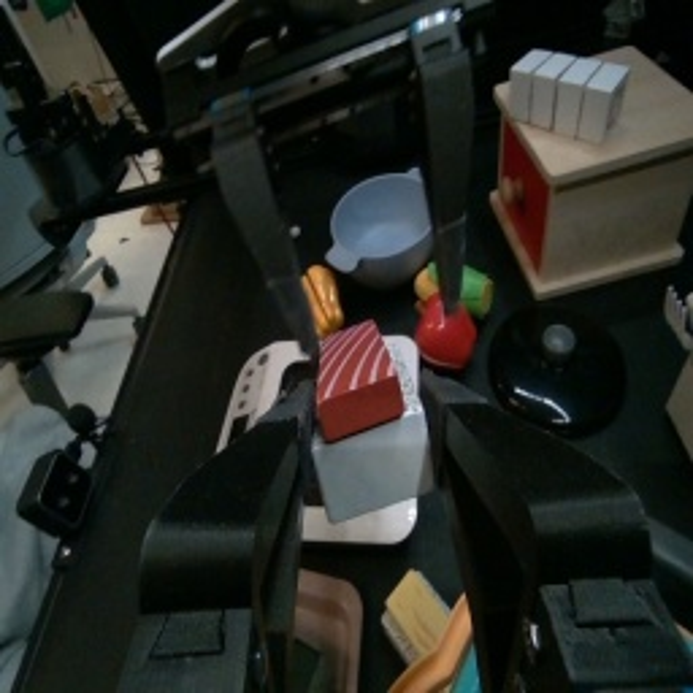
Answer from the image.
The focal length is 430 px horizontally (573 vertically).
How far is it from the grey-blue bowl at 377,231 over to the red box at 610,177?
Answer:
9.3 inches
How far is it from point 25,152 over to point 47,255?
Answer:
26.5 inches
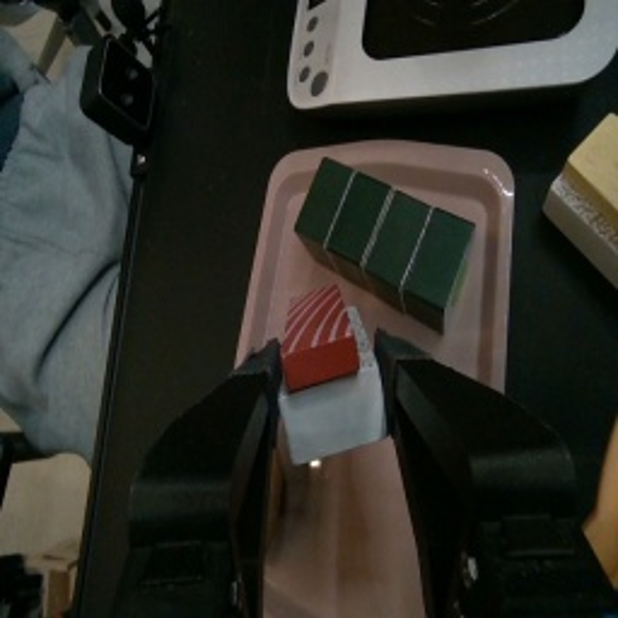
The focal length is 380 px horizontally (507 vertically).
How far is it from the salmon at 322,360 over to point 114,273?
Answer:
17.8 inches
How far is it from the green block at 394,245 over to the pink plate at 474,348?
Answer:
2.4 inches
